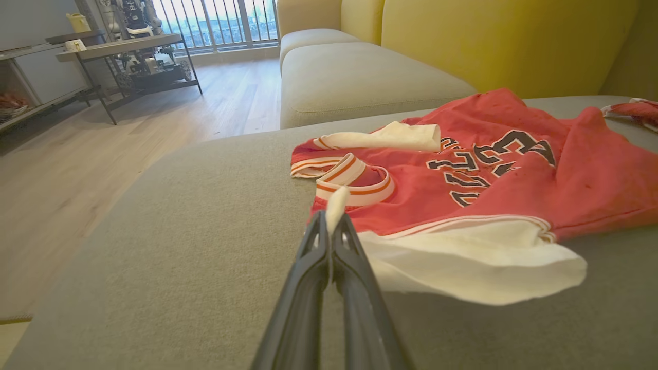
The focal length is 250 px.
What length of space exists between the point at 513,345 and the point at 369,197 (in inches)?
5.74

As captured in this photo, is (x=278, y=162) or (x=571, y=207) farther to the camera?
(x=278, y=162)

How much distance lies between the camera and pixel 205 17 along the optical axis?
2.95 m

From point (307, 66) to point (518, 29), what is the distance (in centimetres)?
67.0

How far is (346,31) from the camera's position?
2.08 metres

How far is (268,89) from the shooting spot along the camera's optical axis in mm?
2004

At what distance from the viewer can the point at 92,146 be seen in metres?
1.37

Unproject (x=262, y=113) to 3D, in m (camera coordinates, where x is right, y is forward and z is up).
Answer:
(-0.401, 1.585, 0.407)

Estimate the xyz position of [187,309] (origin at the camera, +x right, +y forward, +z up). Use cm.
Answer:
(-10.6, 18.8, -10.1)

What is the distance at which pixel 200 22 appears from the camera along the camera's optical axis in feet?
9.73

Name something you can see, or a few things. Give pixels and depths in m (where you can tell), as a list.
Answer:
- wooden floor [103, 153]: 1.288 m
- barred window [216, 21]

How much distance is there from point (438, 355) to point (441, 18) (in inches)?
40.30

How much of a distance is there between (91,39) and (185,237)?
279.4 centimetres

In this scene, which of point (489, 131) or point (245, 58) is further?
point (245, 58)

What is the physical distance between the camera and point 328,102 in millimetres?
668

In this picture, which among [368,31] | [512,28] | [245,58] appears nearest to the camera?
[512,28]

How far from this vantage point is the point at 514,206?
0.19 m

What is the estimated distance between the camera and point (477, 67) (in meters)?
0.71
